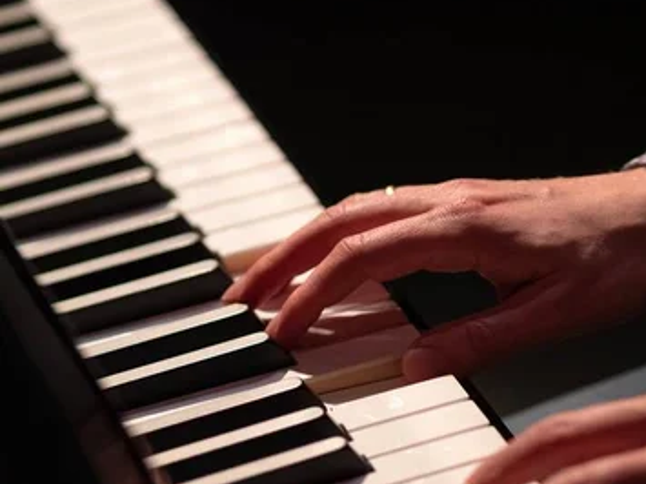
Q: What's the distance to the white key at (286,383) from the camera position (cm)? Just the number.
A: 92.1
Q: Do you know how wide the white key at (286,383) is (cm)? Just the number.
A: 2.4
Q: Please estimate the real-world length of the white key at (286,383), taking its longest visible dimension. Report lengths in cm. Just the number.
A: 14.3
